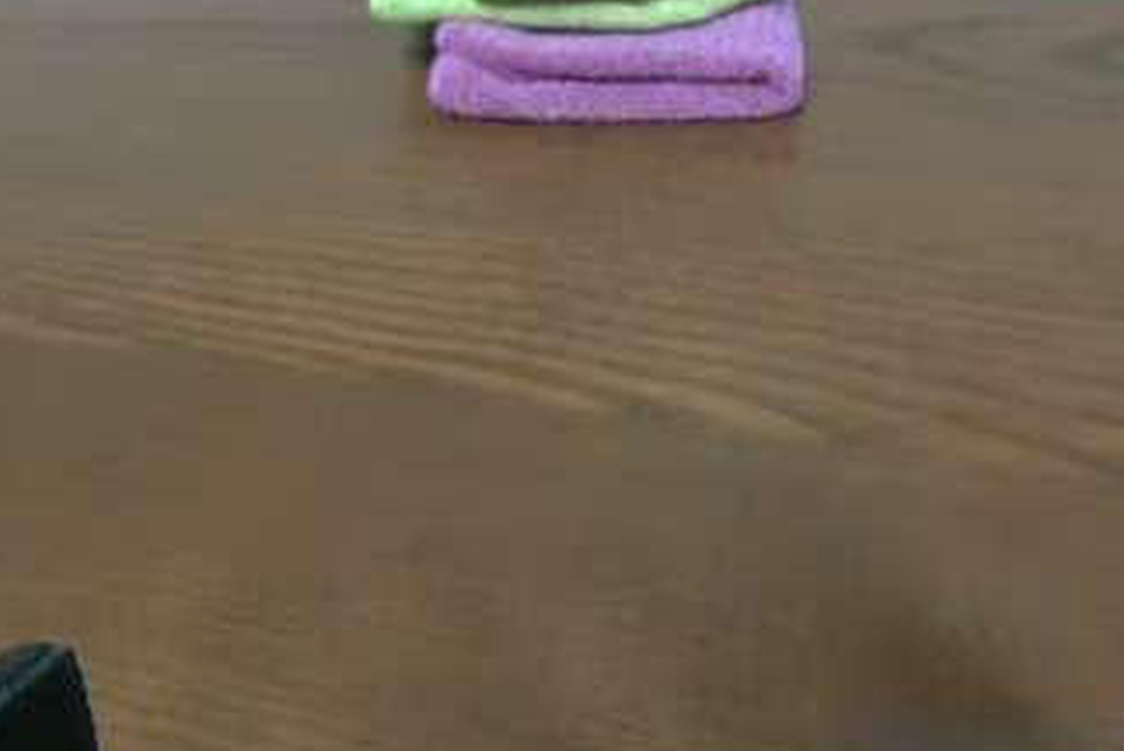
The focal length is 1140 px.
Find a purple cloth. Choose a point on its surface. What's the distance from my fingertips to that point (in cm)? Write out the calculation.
Where the fingertips would meet: pixel (590, 711), depth: about 9.5 cm
Purple cloth: pixel (713, 68), depth: about 45.8 cm
Forward = object depth - fingertip depth = 45.8 - 9.5 = 36.3 cm
Right of the fingertips: about 4.6 cm
Down from the fingertips: about -13.1 cm
Straight-line distance = sqrt(forward^2 + right^2 + down^2) = sqrt(36.3^2 + 4.6^2 + (-13.1)^2) = 38.9 cm
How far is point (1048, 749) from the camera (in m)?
0.252
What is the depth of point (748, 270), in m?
0.391
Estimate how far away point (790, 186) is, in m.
0.430
